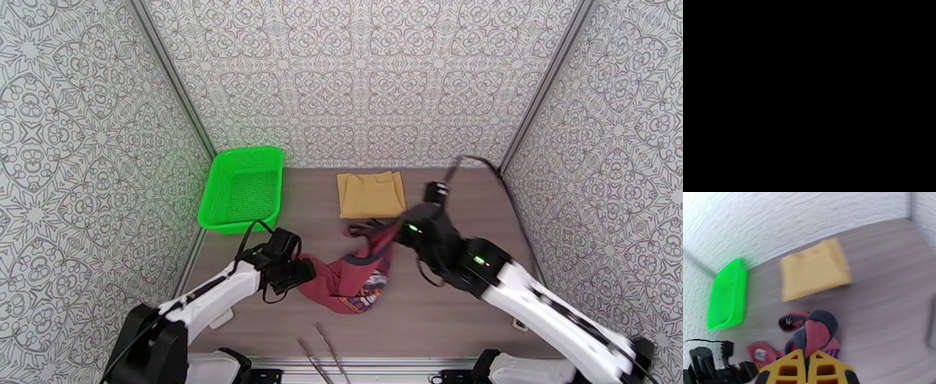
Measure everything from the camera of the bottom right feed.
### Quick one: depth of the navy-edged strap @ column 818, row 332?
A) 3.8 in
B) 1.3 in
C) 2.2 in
A

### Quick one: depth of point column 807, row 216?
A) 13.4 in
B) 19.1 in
B

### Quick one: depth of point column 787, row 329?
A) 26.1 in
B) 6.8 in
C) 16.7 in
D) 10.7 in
C

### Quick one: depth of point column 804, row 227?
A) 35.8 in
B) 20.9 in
B

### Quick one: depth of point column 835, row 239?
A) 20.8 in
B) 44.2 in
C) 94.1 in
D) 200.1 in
A

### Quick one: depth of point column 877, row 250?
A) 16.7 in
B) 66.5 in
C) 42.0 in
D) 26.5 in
A

